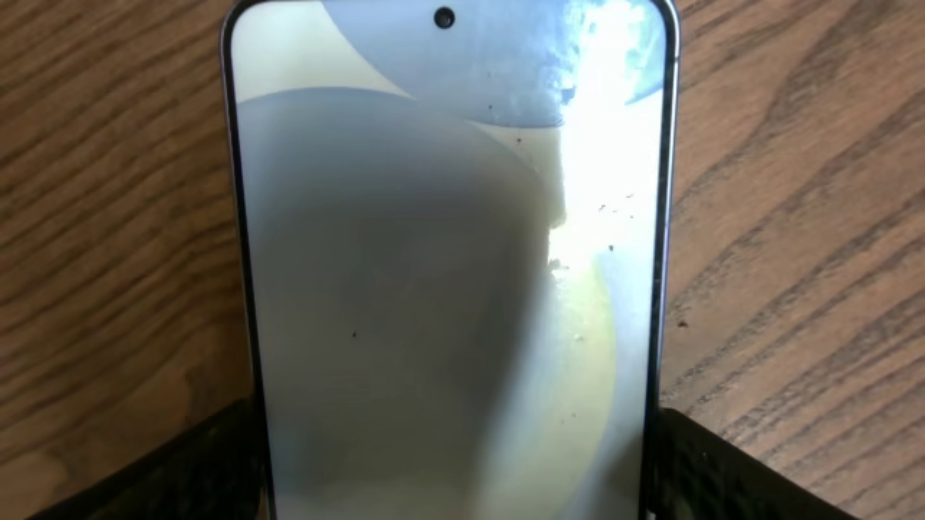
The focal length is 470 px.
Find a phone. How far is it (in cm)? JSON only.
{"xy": [451, 127], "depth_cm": 7.7}
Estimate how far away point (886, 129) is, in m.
0.087
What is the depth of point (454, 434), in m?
0.087
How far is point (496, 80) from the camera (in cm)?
7.5
